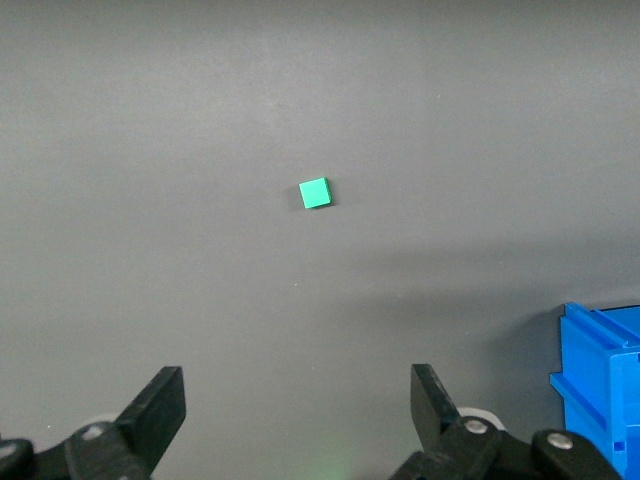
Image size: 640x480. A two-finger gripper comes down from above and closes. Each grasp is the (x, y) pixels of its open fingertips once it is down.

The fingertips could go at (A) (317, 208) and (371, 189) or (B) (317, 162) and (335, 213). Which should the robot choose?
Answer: B

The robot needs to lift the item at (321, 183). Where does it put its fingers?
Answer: [[298, 196], [335, 186]]

